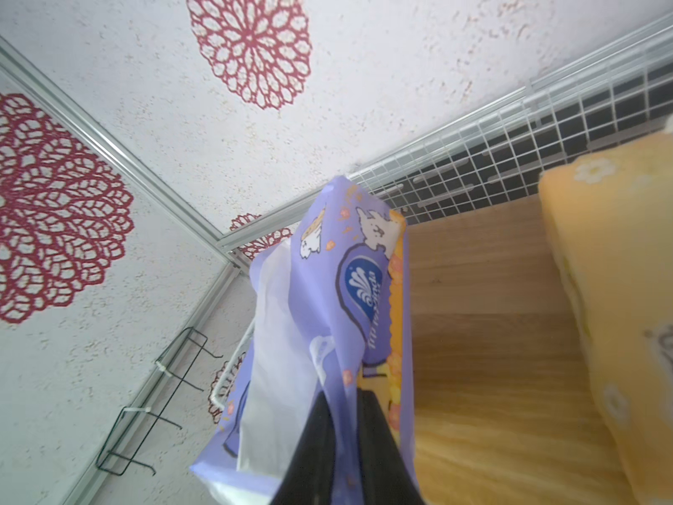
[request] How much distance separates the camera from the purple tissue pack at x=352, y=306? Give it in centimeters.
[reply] The depth of the purple tissue pack at x=352, y=306 is 9.7 cm.
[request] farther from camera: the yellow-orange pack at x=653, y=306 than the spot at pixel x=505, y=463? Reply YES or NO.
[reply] NO.
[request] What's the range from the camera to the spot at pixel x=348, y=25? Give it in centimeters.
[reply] The camera is separated from the spot at pixel x=348, y=25 by 31.3 cm.
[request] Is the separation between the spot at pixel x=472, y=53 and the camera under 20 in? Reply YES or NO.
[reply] YES.
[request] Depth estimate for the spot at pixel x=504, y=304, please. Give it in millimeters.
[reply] The z-distance from the camera to the spot at pixel x=504, y=304 is 170 mm.
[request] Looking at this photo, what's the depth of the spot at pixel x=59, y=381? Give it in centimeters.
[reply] The spot at pixel x=59, y=381 appears at a camera distance of 49.7 cm.
